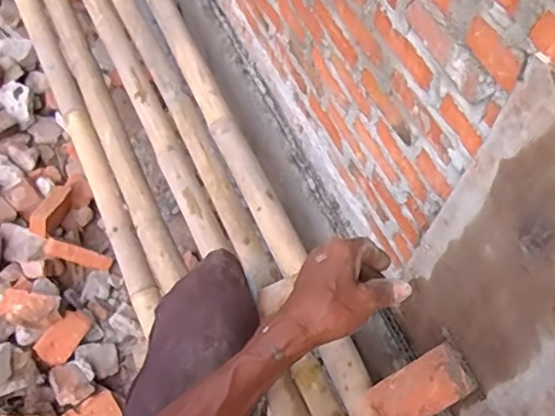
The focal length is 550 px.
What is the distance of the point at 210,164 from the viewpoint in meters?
1.158

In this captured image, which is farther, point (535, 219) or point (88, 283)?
point (88, 283)

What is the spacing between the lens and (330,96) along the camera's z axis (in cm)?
106.2

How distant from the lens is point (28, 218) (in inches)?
57.62

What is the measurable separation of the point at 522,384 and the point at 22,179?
1.337 meters

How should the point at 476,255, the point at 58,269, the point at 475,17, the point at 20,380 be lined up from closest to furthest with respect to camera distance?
the point at 475,17, the point at 476,255, the point at 20,380, the point at 58,269

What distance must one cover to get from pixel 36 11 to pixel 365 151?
0.970m

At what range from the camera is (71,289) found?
4.714 ft

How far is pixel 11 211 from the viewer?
1.462 meters

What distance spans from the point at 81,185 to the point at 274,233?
750 millimetres

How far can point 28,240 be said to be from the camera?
1414 millimetres

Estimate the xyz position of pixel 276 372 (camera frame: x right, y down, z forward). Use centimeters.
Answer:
(-0.1, 13.2, 44.0)

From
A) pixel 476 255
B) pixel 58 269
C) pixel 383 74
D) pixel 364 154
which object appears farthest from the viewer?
pixel 58 269

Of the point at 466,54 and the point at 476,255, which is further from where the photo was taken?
the point at 476,255

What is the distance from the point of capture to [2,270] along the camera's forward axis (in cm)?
139.5

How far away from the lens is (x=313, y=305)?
0.451 metres

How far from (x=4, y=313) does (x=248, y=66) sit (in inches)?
32.70

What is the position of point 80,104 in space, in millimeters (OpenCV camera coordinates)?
(-447, -235, 1267)

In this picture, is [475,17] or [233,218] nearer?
[475,17]

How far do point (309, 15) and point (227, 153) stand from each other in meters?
0.327

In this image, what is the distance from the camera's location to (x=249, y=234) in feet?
3.551

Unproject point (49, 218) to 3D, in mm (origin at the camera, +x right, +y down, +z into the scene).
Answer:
(-589, 28, 1437)

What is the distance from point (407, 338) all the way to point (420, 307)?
117 mm
